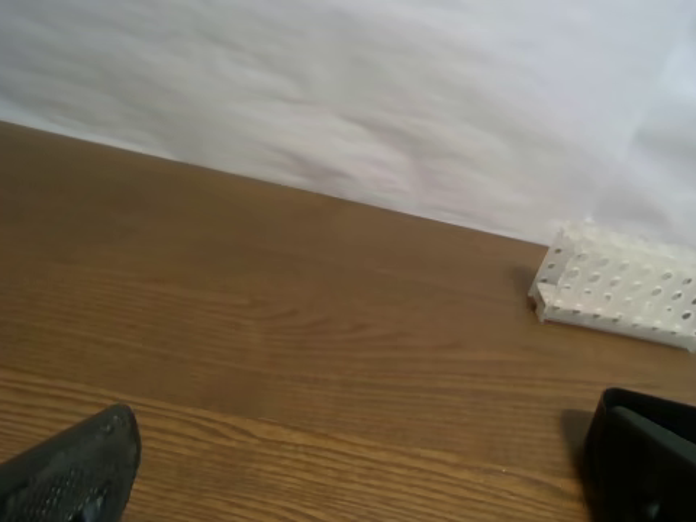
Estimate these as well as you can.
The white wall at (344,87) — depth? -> ~56.6 centimetres.
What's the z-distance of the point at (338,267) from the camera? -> ~49.2 centimetres.
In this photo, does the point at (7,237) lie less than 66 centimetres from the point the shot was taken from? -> Yes.
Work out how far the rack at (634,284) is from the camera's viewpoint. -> ~45.4 centimetres.
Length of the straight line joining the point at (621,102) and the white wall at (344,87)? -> ~33.1 centimetres.
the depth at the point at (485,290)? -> ~50.8 centimetres.
